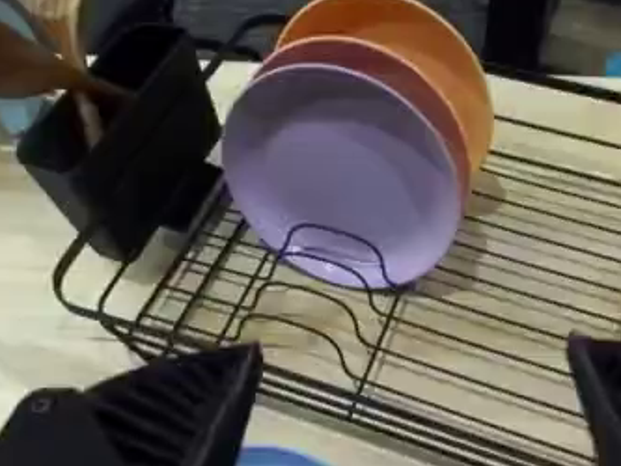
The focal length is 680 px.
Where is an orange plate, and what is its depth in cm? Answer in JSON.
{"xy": [373, 15], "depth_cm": 48.0}
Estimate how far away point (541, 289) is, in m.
0.537
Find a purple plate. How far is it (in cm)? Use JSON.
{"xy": [336, 159], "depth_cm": 48.4}
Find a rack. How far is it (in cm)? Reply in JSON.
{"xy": [593, 252], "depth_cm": 55.7}
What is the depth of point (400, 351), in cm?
50.4
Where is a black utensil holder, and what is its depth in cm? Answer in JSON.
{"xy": [129, 185], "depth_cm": 47.6}
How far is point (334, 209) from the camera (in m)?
0.509
